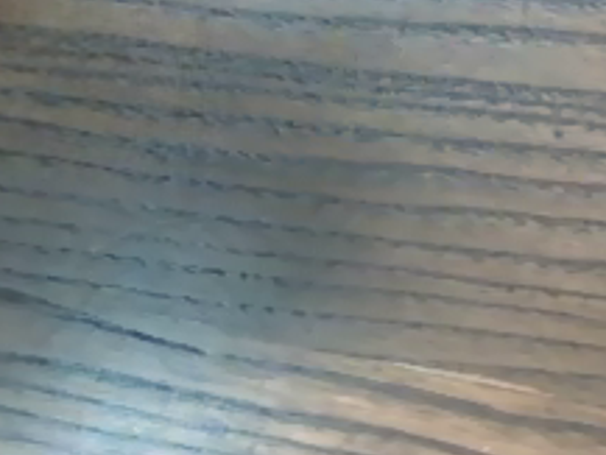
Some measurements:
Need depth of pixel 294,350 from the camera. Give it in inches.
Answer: It's about 6.6 in away.
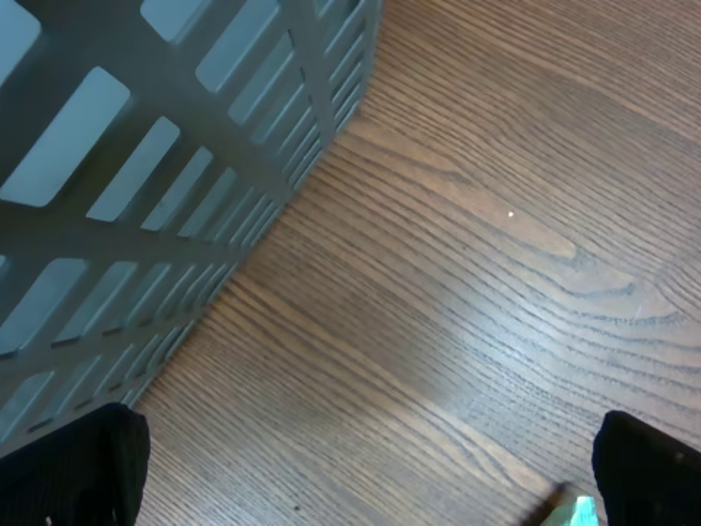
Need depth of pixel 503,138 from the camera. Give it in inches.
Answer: It's about 11.2 in away.
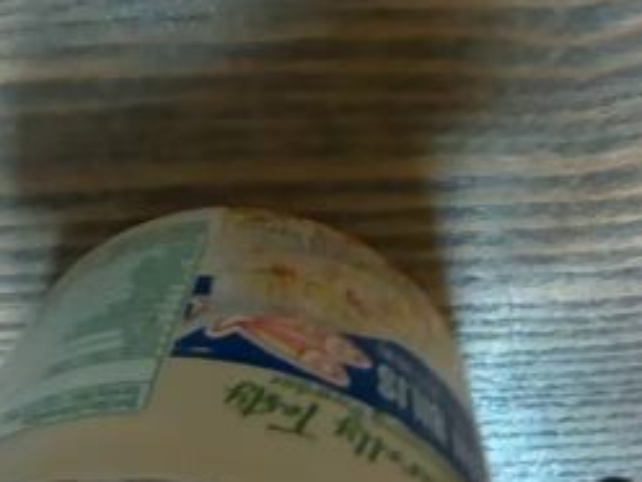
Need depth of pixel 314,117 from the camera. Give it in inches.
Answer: It's about 4.5 in away.
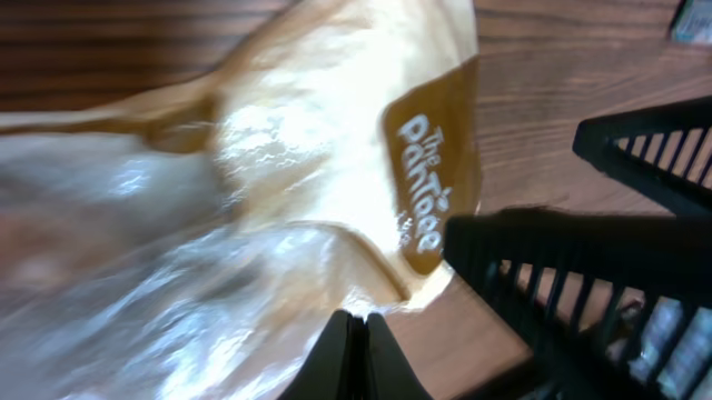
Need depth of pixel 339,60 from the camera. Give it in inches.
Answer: It's about 5.0 in away.
